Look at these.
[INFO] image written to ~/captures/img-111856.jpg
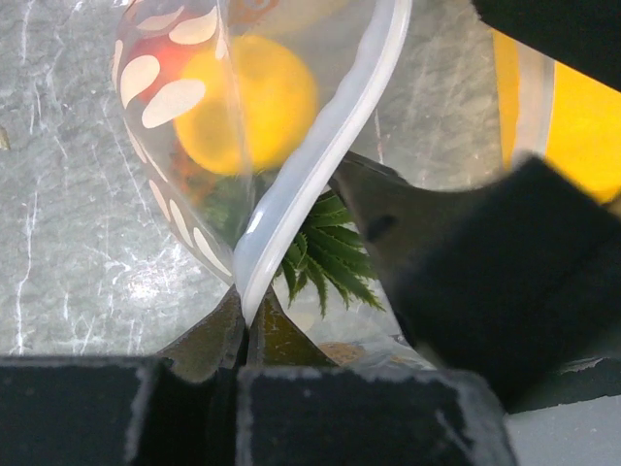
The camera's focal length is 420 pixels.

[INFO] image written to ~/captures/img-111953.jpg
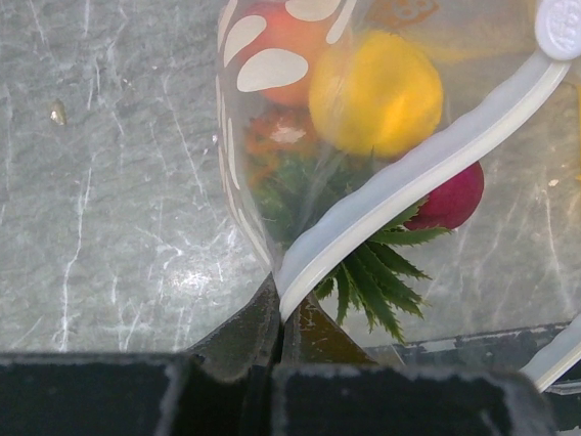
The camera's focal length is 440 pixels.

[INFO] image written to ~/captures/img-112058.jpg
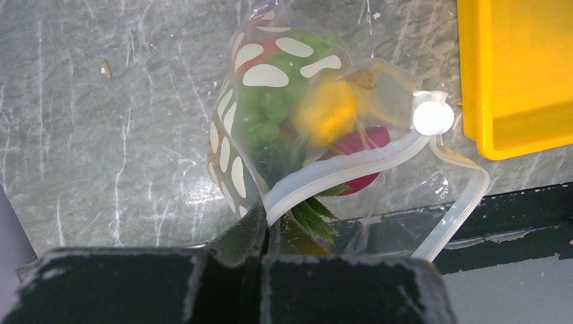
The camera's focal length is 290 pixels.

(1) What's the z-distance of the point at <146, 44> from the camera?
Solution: 33.7 centimeters.
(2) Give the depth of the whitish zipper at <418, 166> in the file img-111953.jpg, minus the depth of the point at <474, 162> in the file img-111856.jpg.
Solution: -28.3 centimeters.
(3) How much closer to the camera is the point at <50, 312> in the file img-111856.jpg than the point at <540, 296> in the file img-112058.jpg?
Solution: 7.8 centimeters.
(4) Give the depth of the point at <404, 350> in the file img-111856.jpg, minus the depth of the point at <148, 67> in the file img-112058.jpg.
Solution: 8.7 centimeters.
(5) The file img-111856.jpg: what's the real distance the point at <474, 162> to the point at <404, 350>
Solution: 19.4 centimeters.
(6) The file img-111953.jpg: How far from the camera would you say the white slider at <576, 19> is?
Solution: 9.4 centimeters.
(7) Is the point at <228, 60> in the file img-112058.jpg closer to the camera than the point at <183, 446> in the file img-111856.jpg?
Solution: No.
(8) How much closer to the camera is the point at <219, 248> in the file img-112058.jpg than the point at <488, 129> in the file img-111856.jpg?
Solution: 29.7 centimeters.
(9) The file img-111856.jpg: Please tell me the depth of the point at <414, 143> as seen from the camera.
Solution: 37.2 centimeters.
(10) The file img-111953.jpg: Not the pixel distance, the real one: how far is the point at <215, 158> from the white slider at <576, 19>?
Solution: 30.6 centimeters.
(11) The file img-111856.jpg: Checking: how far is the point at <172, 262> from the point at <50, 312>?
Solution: 13.1 centimeters.
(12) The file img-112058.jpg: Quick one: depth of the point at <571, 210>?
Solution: 41.4 centimeters.
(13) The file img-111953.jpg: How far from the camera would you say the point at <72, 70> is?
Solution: 36.1 centimeters.
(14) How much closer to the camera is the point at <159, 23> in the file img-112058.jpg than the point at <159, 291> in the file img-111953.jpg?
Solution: 7.6 centimeters.
